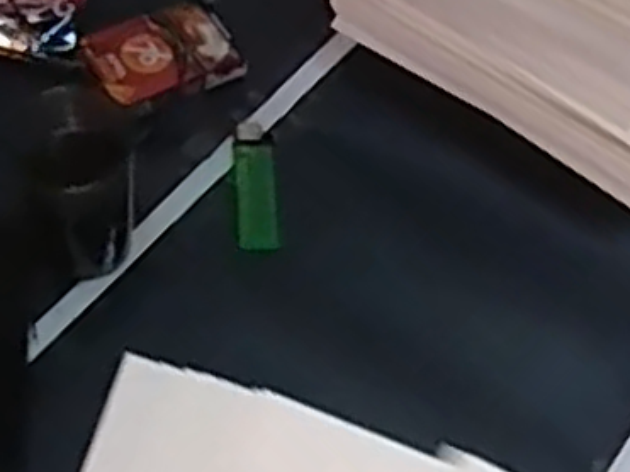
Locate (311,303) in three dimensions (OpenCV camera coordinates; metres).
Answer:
(-0.002, 0.037, 0.610)

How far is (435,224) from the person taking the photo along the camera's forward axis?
0.64 meters

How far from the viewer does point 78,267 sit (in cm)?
60.6

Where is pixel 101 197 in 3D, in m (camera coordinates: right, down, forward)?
(-0.120, -0.022, 0.612)

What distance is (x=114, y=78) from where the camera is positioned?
659 millimetres

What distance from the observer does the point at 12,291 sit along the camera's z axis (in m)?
0.59

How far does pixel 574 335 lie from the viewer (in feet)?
2.00

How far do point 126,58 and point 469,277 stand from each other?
0.25 m

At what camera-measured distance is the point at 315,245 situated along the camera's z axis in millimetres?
626

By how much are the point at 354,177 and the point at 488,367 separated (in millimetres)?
139

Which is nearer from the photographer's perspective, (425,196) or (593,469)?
(593,469)

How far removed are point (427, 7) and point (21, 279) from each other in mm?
269

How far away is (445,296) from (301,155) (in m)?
0.12

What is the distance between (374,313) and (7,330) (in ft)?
0.66

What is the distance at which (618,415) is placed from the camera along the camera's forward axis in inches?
22.92

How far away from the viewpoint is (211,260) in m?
0.62

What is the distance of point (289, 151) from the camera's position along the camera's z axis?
658mm

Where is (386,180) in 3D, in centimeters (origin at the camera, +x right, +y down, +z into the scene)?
(4.3, -3.3, 65.4)

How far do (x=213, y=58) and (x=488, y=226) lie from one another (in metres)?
0.20

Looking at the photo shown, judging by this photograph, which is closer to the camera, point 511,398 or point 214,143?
point 511,398
